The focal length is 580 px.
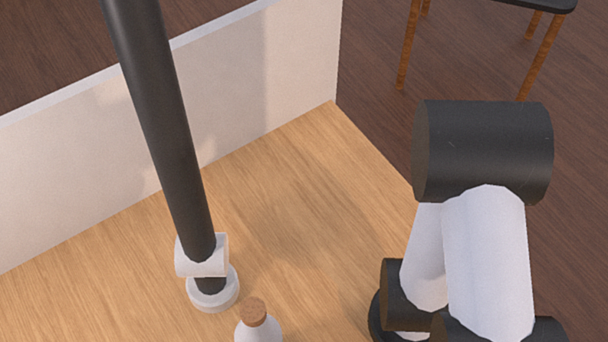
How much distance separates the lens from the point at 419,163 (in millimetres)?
540

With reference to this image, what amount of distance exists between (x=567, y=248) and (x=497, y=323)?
1289 millimetres

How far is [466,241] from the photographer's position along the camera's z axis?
51.1cm

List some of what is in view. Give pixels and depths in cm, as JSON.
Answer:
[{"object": "bottle", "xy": [258, 337], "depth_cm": 67.7}]

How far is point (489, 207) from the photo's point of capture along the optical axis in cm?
50.3

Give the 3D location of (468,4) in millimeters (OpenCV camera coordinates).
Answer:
(617, -625, 2207)

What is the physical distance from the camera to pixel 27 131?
2.433 ft

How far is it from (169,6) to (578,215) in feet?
5.224

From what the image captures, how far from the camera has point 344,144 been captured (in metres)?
1.054

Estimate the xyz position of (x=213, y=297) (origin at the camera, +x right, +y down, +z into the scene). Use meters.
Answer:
(-0.134, 0.187, 0.857)

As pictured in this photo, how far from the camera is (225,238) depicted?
2.574 feet

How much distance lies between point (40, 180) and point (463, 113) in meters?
0.603

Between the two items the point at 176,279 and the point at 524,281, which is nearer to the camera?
the point at 524,281

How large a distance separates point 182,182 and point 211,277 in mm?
229

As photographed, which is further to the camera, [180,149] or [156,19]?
[180,149]

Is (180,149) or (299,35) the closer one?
(180,149)

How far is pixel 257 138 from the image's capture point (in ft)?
3.483

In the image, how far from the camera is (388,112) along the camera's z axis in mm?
1921
